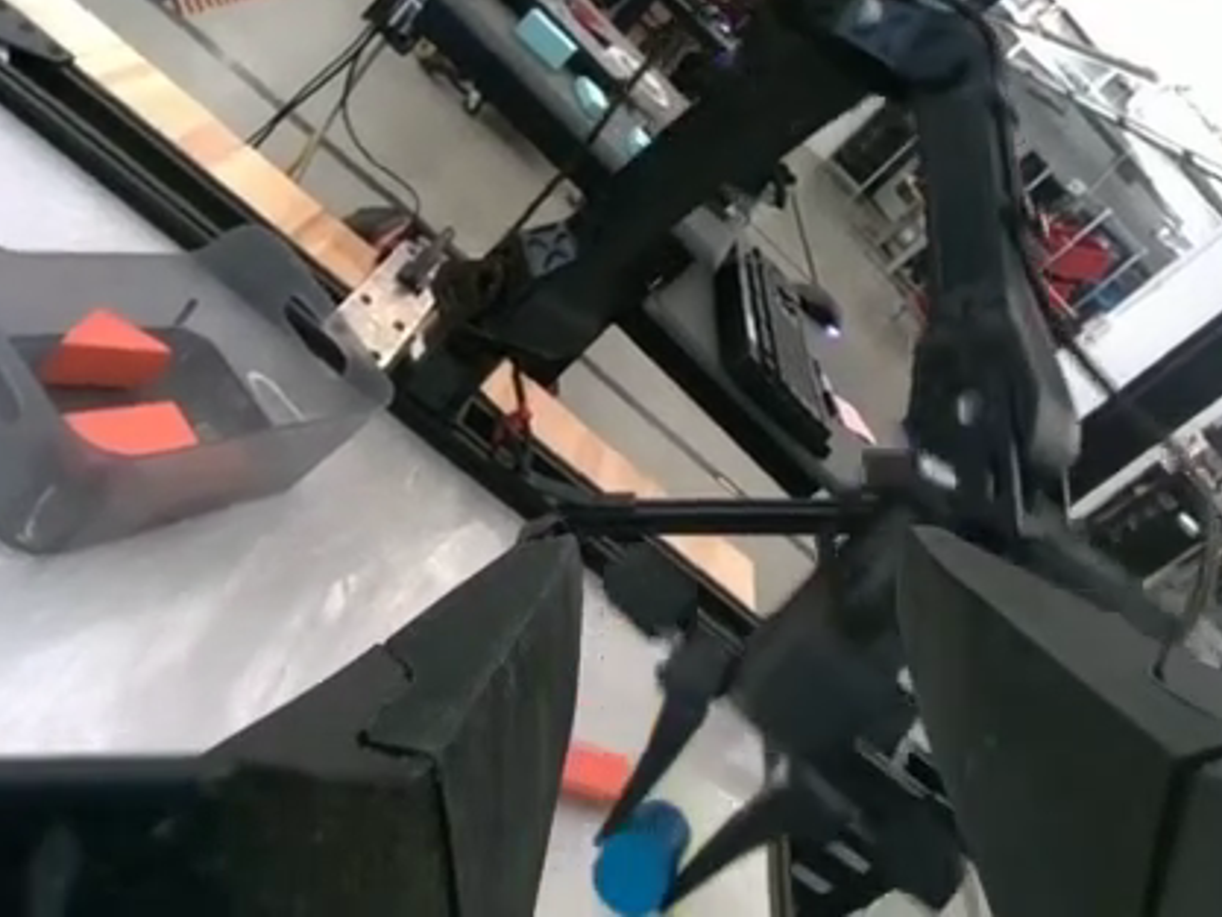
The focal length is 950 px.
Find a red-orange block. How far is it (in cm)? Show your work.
Pixel: (106, 358)
Endpoints: (104, 312), (104, 388)
Span in pixels = 388 − 312 = 76 px
True span ≈ 3.9 cm
Depth = focal length × true span / span in pixels = 950 × 3.9 / 76 = 48.8 cm
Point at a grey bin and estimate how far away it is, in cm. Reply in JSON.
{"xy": [276, 388], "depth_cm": 56.5}
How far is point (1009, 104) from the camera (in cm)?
44.9
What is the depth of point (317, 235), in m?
0.749
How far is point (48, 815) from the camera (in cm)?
3.5
